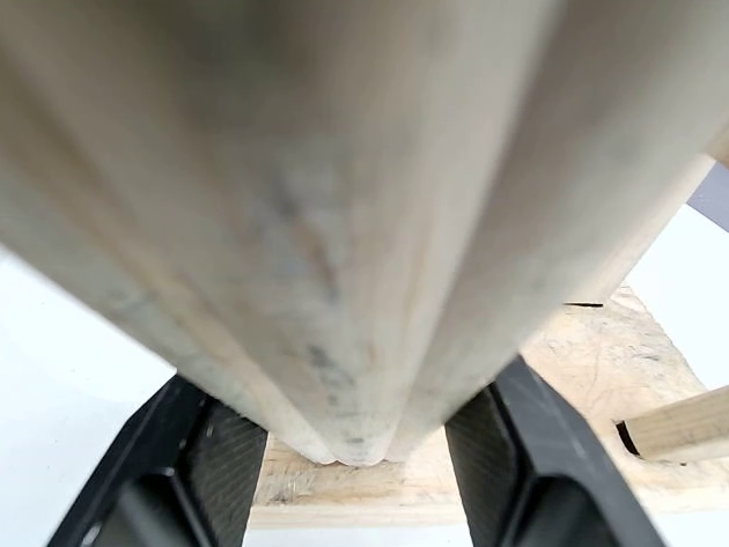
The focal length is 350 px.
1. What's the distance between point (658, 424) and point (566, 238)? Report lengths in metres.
0.144
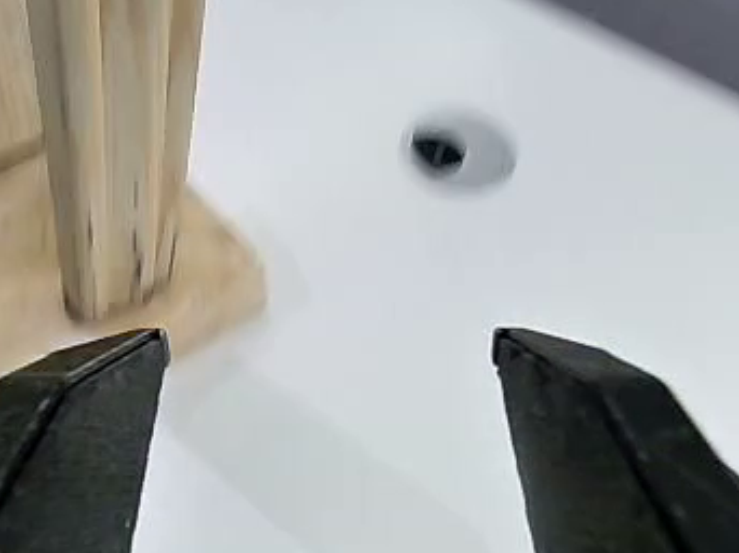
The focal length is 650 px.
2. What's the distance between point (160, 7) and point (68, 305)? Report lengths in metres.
0.117
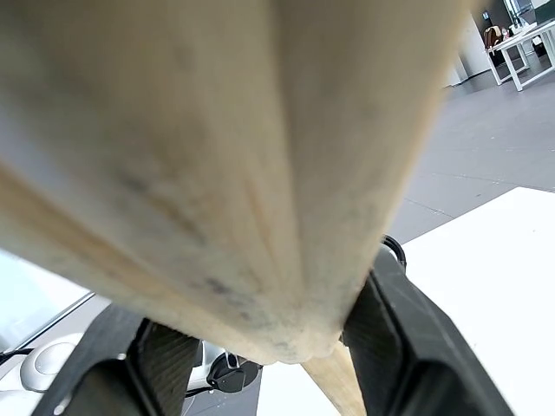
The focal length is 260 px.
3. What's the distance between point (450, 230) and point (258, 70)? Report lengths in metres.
0.719
